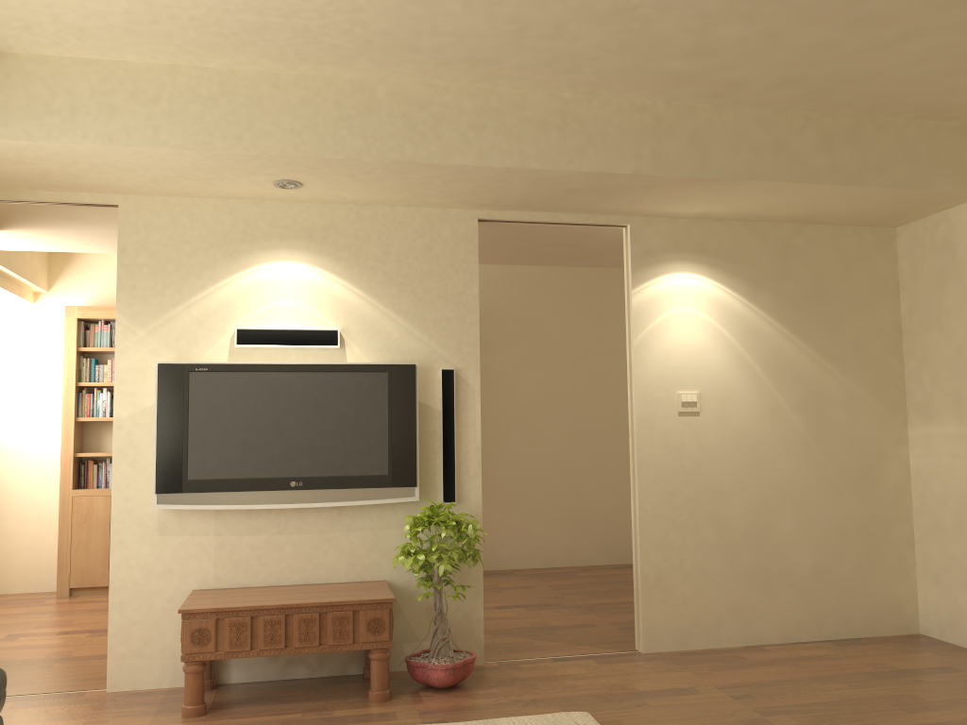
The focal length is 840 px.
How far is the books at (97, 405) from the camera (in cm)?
730.9
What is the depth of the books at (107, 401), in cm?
732.1
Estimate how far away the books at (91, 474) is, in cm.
728.5
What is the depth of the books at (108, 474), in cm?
731.8
